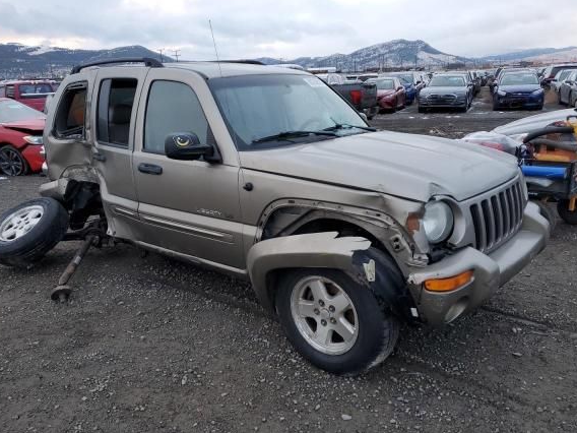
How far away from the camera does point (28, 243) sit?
189 inches

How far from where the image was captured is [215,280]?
4752 millimetres

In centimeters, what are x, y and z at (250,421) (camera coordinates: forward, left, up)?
(287, 21, -114)

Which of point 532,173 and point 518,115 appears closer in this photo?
point 532,173

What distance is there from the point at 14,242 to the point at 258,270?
2.89 metres

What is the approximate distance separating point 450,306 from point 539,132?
3464 mm

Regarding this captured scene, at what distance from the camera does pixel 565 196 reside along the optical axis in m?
5.30

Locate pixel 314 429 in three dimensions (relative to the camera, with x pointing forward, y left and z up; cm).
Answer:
(279, -14, -115)

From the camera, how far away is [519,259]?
3.24m

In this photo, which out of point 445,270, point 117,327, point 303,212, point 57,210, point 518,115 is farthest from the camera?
point 518,115

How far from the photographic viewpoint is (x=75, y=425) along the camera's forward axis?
2.87m

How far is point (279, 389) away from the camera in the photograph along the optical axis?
3134 mm

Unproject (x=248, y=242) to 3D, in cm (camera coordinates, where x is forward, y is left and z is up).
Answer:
(346, 27, -17)

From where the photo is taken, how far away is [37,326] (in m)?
4.05

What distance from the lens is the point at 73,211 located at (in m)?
5.42

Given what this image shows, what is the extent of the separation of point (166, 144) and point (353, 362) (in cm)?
182

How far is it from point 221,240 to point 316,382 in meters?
1.16

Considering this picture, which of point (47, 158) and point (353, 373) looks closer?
point (353, 373)

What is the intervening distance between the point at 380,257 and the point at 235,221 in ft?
3.71

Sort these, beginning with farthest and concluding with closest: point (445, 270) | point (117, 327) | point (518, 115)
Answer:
point (518, 115) → point (117, 327) → point (445, 270)

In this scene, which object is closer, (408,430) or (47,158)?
(408,430)

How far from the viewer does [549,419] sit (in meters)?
2.79

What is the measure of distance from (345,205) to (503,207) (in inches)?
44.5
